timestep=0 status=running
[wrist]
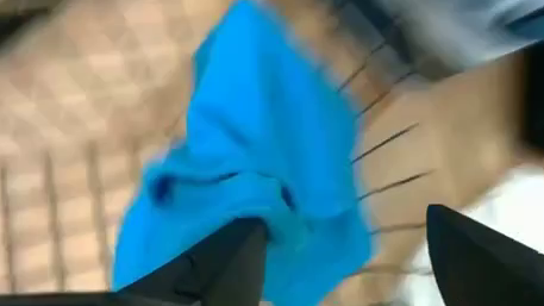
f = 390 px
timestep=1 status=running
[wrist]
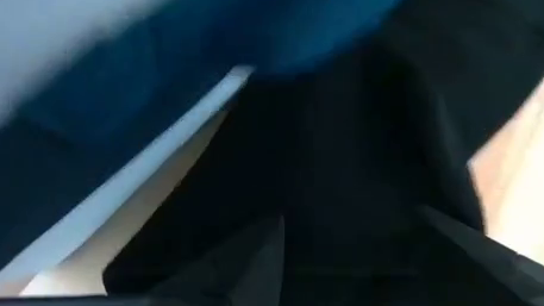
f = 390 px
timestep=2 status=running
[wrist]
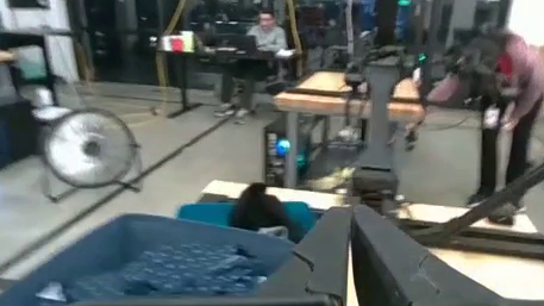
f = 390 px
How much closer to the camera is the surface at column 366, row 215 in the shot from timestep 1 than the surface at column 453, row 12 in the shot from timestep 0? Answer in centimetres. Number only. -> 3.3
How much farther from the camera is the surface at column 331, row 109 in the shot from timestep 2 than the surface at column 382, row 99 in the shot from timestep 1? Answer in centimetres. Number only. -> 185.3
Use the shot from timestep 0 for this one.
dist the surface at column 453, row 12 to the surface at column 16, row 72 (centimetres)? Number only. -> 29.8
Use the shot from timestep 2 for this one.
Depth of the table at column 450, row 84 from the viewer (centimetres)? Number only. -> 209.1
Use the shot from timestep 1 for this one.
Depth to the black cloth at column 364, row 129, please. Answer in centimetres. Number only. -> 15.3
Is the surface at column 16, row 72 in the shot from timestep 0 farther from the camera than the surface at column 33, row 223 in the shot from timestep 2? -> No
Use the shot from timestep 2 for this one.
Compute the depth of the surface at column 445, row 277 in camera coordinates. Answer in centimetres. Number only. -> 6.2
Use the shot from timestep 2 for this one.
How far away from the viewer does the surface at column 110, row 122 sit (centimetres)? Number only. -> 289.8
